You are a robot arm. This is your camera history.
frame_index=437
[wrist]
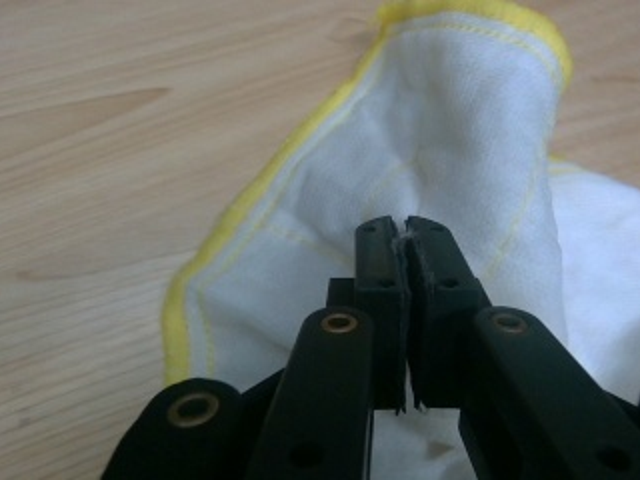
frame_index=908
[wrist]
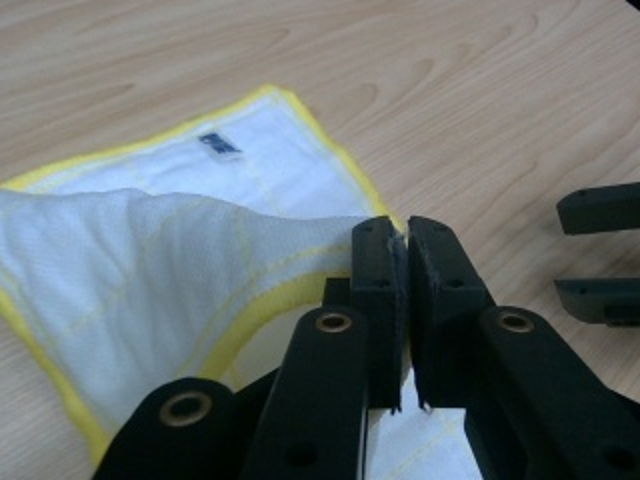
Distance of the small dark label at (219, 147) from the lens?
21.6 cm

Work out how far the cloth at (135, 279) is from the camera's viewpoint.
17.0 cm

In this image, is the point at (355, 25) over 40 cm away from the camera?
No

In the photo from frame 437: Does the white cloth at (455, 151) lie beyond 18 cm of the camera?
No

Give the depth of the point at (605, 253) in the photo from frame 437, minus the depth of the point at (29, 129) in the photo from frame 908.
-8.1 cm

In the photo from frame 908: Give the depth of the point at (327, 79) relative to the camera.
25.3 cm

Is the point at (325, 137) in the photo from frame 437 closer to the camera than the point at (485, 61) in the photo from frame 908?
Yes

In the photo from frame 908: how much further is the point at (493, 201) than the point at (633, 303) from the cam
7.1 cm

